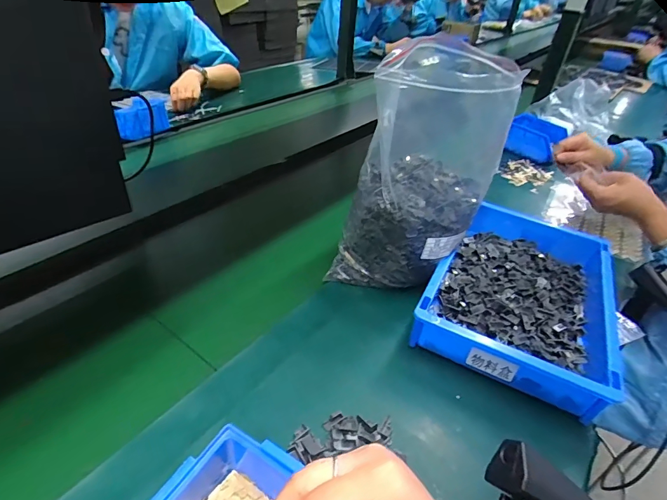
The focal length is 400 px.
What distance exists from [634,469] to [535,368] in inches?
42.48

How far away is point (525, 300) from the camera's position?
0.527 meters

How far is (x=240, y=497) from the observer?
1.092 ft

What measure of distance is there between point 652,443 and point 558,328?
0.431 metres

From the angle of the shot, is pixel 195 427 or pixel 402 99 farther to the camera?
pixel 402 99

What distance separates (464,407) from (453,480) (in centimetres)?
8.4

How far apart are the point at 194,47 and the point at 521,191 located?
1.116 m

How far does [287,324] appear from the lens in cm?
48.9

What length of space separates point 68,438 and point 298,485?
32.7 centimetres

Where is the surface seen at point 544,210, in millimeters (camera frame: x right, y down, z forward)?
(438, -81, 831)

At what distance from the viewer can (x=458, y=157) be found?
1.723ft

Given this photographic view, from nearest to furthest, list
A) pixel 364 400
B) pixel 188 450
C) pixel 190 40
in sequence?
1. pixel 188 450
2. pixel 364 400
3. pixel 190 40

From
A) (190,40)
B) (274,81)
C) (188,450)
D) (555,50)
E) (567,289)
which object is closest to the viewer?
(188,450)

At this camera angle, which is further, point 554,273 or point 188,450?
point 554,273

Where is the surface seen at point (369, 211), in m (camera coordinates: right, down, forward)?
(0.045, -0.048, 0.503)

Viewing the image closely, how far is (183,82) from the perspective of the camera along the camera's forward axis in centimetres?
115.2

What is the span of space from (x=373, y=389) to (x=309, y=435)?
97 mm

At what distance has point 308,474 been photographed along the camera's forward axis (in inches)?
8.82

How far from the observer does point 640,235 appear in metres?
0.690

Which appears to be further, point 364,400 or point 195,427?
point 364,400

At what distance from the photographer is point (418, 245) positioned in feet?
1.619

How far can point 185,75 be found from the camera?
118.5 cm

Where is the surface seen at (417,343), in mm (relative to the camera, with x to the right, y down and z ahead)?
(101, 114, 484)
